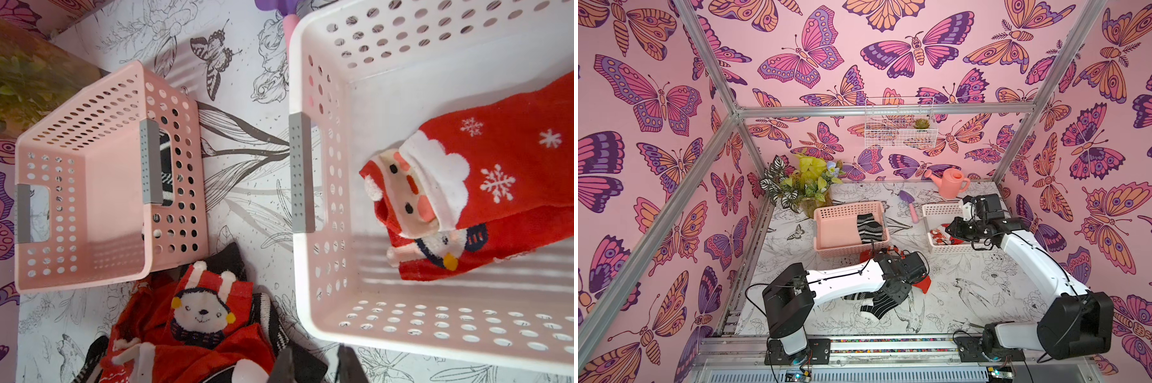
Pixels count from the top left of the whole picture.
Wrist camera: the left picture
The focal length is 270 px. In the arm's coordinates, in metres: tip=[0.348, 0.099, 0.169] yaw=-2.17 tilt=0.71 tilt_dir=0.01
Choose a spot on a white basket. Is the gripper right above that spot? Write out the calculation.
White basket: at (303, 34)
Spot straight below the gripper: (395, 290)
Gap right in the image ≈ -0.047 m
Gap up in the image ≈ 0.177 m
Image right, in the arm's axes = (cos(yaw), sin(yaw)) = (cos(-2.17), sin(-2.17)) = (-0.564, -0.826)
Image up, in the arm's axes = (-sin(yaw), cos(yaw)) = (0.826, -0.564)
Move = gap right · image right + gap up · image up = -0.047 · (-0.564, -0.826) + 0.177 · (0.826, -0.564) = (0.173, -0.061) m
New position = tip + move = (0.348, 0.099) + (0.173, -0.061) = (0.521, 0.038) m
Distance to move = √(0.173² + (-0.061)²) = 0.183 m
Lined up (within 0.02 m)? 0.183 ≥ 0.02, so no
